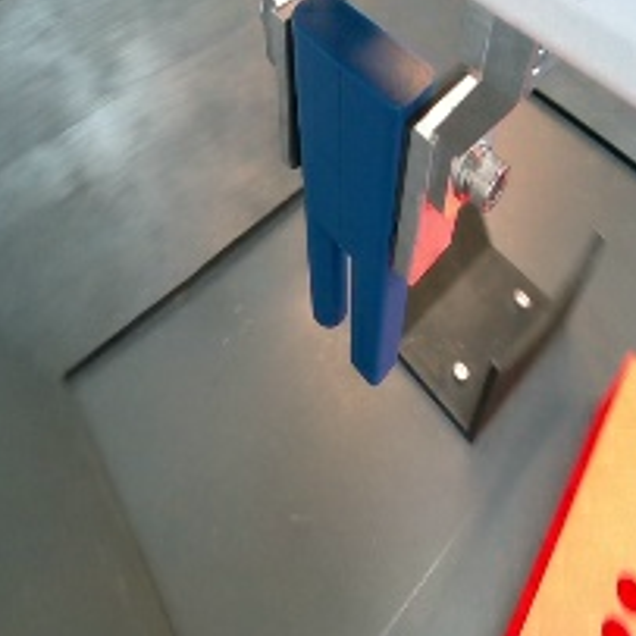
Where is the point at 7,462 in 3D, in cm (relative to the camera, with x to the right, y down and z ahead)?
(-18.3, 6.4, 29.5)

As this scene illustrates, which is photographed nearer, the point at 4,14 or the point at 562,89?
the point at 4,14

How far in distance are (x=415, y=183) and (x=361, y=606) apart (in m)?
0.246

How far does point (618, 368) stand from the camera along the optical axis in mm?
368

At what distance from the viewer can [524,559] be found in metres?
0.310

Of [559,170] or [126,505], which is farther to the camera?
[559,170]

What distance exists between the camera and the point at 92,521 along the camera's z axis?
306mm

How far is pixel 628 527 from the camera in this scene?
267mm

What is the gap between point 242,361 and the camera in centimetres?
38.2

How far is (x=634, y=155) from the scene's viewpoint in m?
0.458

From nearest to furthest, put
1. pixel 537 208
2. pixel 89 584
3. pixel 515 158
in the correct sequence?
pixel 89 584 → pixel 537 208 → pixel 515 158

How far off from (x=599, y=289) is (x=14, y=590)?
432mm

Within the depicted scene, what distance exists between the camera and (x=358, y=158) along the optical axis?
0.398 ft

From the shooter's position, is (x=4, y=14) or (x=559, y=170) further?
(x=559, y=170)

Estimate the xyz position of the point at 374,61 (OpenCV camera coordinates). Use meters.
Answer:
(0.013, -0.045, 0.111)

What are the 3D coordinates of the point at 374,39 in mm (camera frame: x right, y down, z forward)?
(13, -50, 114)

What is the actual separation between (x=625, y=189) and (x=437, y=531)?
0.318 meters

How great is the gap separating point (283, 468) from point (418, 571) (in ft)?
0.333

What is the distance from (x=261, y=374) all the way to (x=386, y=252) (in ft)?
0.839

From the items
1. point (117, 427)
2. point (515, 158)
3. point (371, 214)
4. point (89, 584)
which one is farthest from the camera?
point (515, 158)

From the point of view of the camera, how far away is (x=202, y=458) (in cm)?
34.8

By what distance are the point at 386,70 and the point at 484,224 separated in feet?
1.075

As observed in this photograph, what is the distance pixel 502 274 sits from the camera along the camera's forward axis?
15.84 inches
